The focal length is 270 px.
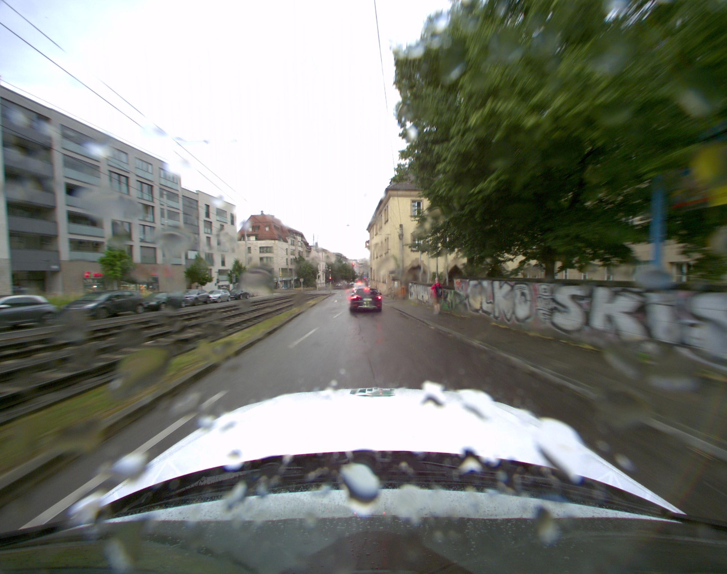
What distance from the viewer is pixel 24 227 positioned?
25.1 metres

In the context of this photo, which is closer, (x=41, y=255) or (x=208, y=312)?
(x=208, y=312)

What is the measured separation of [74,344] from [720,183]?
49.5ft

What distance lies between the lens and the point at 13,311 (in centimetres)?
1164

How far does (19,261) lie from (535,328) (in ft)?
133

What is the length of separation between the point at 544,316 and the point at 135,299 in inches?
883

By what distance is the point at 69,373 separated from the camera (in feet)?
17.3

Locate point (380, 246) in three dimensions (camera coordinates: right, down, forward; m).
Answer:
(1.75, -5.81, 41.24)

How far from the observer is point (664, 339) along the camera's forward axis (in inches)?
178

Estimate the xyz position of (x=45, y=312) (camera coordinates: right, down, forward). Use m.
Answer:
(-15.00, 1.26, 12.62)

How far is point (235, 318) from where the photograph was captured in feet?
47.1

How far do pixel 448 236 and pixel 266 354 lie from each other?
11.9 metres

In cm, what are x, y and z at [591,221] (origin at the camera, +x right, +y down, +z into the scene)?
(630, -177, 769)

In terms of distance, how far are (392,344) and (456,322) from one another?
4.45 m

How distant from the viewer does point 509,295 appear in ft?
28.9

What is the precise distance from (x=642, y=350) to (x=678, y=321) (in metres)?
0.79

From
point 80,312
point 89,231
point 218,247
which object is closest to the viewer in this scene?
point 80,312

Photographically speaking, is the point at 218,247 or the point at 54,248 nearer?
the point at 54,248

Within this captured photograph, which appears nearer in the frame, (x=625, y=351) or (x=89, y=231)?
(x=625, y=351)

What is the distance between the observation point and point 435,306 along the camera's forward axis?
13.5m

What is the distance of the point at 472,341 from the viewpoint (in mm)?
7299

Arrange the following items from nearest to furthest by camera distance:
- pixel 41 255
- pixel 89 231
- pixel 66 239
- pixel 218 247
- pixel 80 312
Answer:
pixel 80 312 → pixel 41 255 → pixel 66 239 → pixel 89 231 → pixel 218 247

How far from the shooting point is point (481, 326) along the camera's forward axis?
32.1 feet
